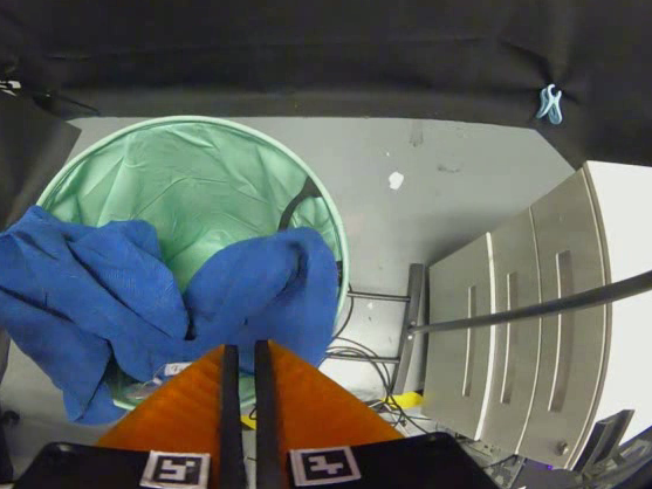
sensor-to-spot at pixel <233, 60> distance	71.5 cm
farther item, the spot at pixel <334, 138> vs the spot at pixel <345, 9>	the spot at pixel <334, 138>
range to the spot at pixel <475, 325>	52.5 cm
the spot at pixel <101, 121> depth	84.3 cm
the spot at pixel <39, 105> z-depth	71.5 cm
